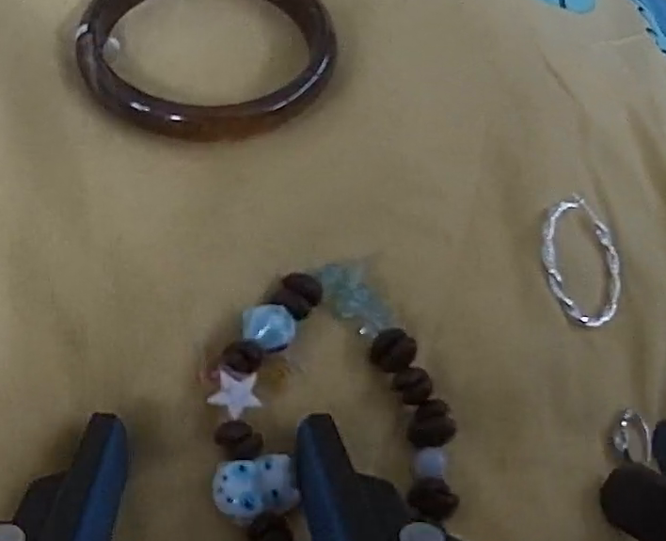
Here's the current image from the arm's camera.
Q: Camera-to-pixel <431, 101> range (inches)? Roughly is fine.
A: approx. 7 in
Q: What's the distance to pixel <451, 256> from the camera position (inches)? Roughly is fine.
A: approx. 6 in
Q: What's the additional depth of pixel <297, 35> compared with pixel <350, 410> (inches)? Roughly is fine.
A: approx. 2 in
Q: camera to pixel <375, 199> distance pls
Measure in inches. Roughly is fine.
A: approx. 6 in
